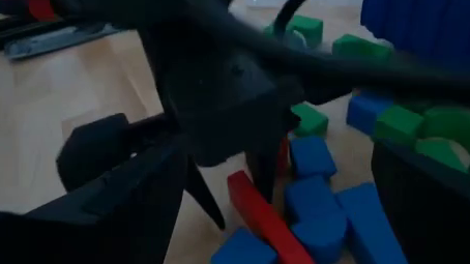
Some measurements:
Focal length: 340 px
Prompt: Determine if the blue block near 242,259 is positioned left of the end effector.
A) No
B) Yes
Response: B

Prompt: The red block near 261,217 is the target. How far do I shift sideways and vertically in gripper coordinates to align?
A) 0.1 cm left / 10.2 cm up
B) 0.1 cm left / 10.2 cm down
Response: B

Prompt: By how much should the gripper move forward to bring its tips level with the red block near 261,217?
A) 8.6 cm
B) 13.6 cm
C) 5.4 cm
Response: A

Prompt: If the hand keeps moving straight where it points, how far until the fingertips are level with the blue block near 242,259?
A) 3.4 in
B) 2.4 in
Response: B

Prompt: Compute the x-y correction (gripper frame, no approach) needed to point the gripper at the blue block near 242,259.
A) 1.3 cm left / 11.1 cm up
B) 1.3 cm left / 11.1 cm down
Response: B

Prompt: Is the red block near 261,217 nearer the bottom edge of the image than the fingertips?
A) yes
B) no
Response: A

